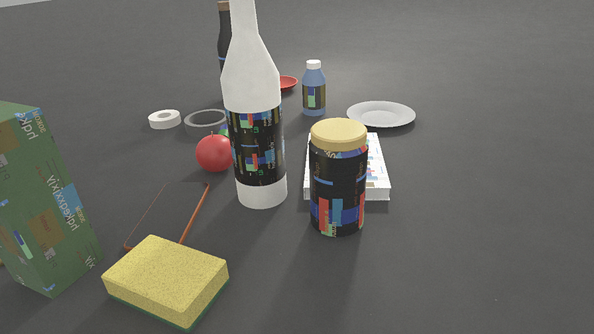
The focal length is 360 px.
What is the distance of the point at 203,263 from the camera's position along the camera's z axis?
0.391 m

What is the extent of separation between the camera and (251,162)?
48.5 centimetres

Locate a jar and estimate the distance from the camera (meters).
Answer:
(337, 175), 0.412 meters

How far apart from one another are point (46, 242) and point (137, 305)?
0.386 feet

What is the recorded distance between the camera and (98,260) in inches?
17.52

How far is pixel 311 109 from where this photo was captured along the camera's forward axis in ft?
2.644

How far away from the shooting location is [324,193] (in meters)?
0.431

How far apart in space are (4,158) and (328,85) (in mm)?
781

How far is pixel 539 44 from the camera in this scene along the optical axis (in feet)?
4.246

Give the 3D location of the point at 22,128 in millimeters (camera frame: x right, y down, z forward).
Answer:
(-259, -37, 339)

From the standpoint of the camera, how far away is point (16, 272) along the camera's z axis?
0.408m

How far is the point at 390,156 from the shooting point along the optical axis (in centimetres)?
64.4

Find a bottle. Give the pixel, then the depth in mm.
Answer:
(313, 89), 782 mm

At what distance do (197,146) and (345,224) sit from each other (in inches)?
11.40

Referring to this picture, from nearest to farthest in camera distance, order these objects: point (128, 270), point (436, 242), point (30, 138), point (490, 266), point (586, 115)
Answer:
point (30, 138) → point (128, 270) → point (490, 266) → point (436, 242) → point (586, 115)

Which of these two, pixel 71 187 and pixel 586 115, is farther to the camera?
pixel 586 115

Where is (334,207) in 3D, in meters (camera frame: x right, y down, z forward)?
(0.045, 0.049, 0.436)

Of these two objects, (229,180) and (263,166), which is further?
(229,180)

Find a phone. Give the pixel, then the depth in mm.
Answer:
(170,213), 512 mm
